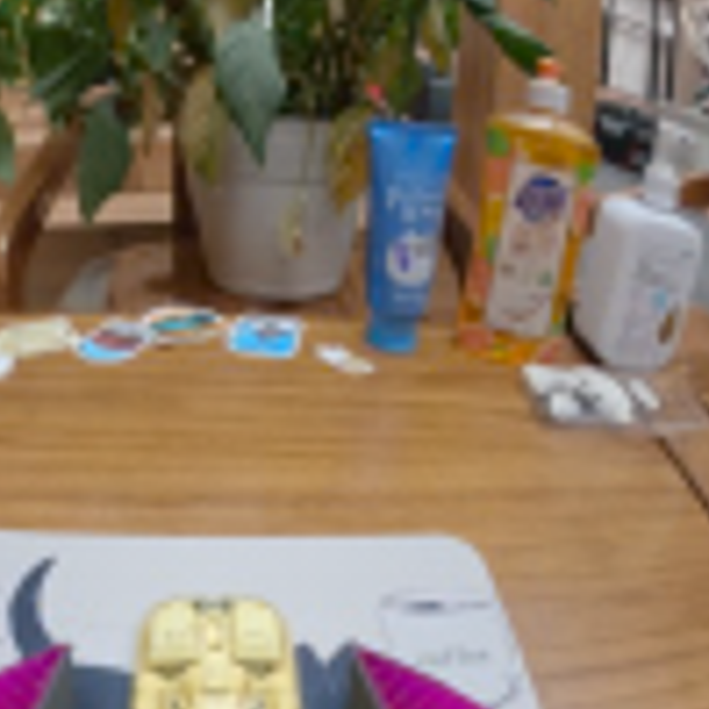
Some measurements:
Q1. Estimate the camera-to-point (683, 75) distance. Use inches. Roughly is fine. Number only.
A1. 249

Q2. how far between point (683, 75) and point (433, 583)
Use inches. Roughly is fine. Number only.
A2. 325

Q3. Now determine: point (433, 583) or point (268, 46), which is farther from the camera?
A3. point (268, 46)

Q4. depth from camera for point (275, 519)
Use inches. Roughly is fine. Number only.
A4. 11

